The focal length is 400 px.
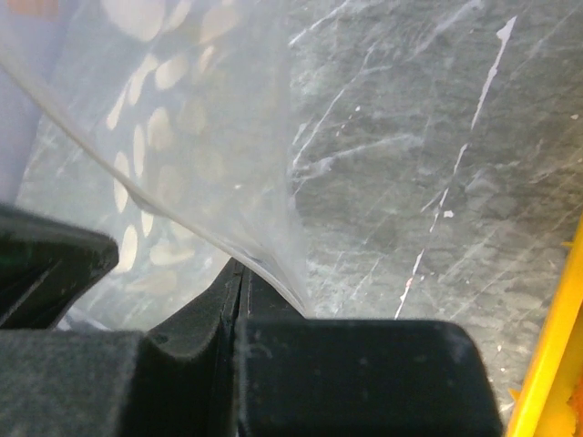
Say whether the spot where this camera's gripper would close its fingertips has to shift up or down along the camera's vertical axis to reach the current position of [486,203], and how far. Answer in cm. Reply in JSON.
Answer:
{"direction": "up", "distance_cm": 3.1}

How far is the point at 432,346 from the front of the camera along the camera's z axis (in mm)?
34

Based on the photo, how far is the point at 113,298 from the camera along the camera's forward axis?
45.9cm

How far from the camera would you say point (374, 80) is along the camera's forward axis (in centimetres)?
38.0

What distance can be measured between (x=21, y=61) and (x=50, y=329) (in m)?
0.473

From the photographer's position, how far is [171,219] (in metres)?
0.434

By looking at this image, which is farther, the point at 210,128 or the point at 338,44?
the point at 210,128

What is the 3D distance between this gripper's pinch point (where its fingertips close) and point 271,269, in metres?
0.251

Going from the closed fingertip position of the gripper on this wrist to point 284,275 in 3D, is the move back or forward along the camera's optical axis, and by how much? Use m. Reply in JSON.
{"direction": "forward", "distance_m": 0.248}

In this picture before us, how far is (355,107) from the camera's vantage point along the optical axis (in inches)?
15.12

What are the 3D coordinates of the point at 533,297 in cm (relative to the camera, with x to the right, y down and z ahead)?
(19.7, 6.4, 33.7)

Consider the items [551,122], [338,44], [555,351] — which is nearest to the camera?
[555,351]

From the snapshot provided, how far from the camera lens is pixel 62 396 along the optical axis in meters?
0.029

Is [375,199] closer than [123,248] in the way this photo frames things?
Yes

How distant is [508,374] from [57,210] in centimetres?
52.5

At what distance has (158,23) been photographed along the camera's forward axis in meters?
0.439

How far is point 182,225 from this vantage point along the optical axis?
0.428 meters

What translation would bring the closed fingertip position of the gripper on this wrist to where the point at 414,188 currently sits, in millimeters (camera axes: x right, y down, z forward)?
(127, -46, 218)

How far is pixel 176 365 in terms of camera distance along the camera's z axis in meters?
0.042

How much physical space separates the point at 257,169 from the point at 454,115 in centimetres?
19.0

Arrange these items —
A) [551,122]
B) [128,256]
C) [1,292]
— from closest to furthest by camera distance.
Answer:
[1,292], [551,122], [128,256]

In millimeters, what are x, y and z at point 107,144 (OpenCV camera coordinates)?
(-223, -90, 462)

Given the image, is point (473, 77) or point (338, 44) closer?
point (473, 77)

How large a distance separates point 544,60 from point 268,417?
0.404 metres

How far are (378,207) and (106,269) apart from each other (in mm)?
264

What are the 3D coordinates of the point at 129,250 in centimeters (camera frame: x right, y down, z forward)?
(-19.2, 3.8, 45.4)

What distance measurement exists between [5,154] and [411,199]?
513 mm
